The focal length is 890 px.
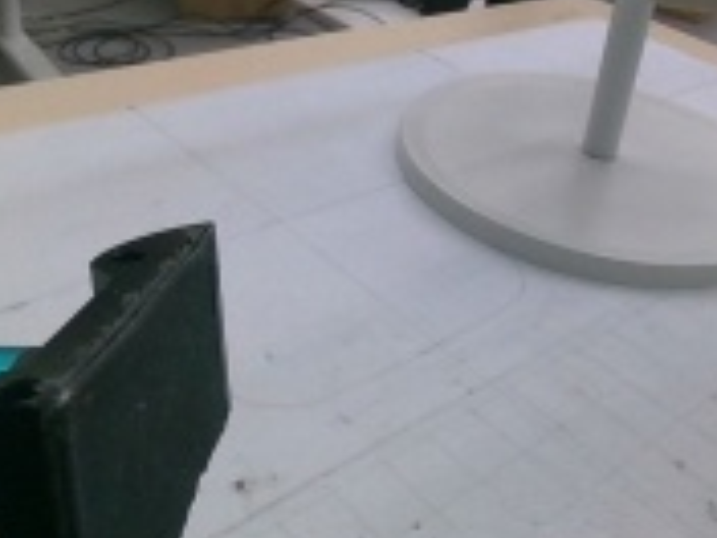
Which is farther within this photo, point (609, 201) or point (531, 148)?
point (531, 148)

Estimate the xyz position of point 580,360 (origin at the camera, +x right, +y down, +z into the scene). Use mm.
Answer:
(84, 34, 327)

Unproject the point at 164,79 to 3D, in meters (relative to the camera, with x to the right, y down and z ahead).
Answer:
(-0.106, -0.106, 0.505)

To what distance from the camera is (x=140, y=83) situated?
49.8cm

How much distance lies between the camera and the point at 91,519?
0.234 feet

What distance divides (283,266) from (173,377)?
0.907ft

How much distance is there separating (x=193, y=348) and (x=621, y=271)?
12.01 inches

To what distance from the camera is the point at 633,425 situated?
0.300 m

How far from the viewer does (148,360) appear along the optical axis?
82mm

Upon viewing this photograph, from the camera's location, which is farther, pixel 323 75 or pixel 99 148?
pixel 323 75

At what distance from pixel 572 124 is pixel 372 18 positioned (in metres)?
2.134

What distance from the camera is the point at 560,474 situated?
28.0 centimetres

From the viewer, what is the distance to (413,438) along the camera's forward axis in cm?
28.9

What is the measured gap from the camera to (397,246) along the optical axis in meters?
0.382

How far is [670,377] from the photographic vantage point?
32.3 centimetres

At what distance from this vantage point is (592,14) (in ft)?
2.290

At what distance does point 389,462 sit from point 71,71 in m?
1.999

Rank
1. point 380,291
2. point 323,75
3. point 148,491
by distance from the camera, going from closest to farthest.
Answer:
point 148,491 → point 380,291 → point 323,75

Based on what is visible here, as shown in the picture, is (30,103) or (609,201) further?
(30,103)

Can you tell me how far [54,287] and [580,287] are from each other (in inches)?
8.14

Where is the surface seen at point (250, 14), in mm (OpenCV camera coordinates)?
(-295, -712, 2490)

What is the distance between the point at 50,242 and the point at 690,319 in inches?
10.26

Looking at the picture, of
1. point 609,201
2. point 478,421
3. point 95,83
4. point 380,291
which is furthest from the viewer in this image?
point 95,83
